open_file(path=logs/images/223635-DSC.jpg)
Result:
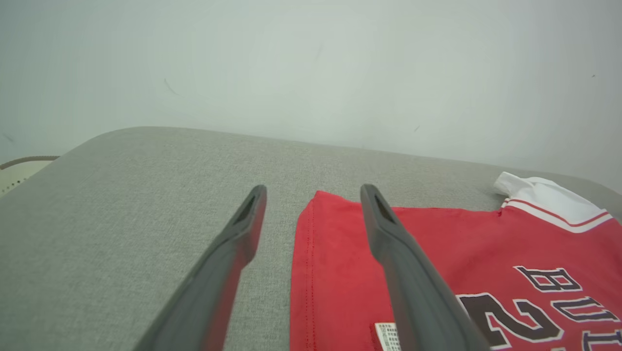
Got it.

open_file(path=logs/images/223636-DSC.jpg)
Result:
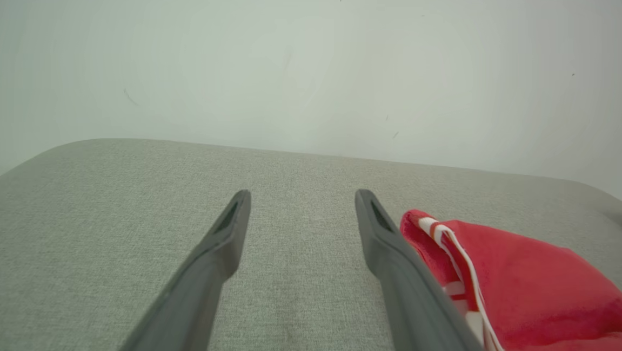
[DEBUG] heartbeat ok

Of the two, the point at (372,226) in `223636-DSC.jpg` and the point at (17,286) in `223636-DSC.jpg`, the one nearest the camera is the point at (372,226) in `223636-DSC.jpg`.
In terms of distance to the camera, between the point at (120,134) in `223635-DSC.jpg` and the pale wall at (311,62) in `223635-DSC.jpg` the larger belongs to the pale wall at (311,62) in `223635-DSC.jpg`.
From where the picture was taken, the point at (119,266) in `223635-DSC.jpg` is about 176 mm away.
